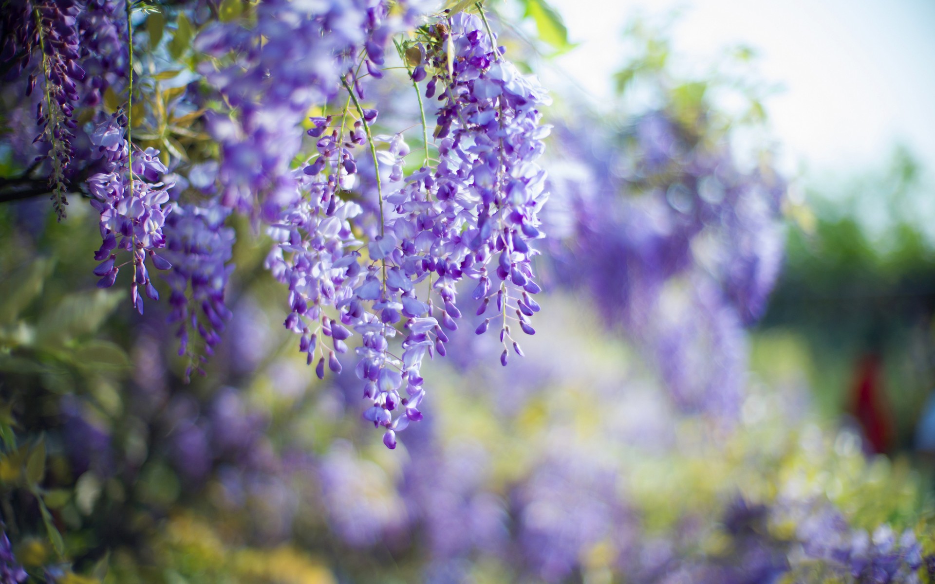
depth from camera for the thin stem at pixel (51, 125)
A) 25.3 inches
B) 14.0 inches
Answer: B
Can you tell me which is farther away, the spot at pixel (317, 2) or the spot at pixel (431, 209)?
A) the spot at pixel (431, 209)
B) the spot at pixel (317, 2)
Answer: A
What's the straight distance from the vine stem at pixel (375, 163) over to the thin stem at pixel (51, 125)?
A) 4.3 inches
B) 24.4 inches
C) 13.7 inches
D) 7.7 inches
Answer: D
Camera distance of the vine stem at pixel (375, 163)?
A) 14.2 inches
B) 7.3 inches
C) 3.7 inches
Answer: A
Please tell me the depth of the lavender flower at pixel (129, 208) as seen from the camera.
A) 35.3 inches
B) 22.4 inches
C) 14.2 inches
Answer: C
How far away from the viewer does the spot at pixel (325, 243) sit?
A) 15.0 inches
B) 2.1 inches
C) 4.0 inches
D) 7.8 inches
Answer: A
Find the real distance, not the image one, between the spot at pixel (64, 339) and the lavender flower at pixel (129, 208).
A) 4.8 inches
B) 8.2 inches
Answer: B
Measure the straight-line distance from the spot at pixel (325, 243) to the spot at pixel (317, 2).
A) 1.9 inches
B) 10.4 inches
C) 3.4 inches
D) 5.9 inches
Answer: D
